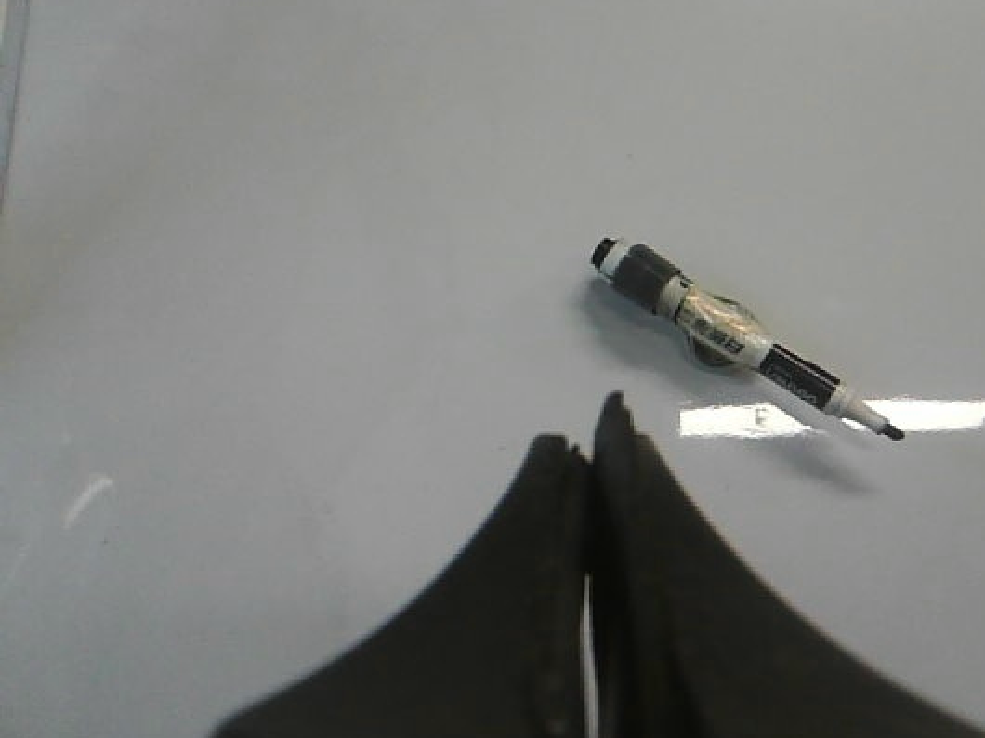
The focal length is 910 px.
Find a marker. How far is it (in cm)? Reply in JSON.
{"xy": [720, 328], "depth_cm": 35.7}
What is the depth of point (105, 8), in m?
0.424
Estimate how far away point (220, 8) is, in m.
0.422
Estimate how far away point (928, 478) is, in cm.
36.6
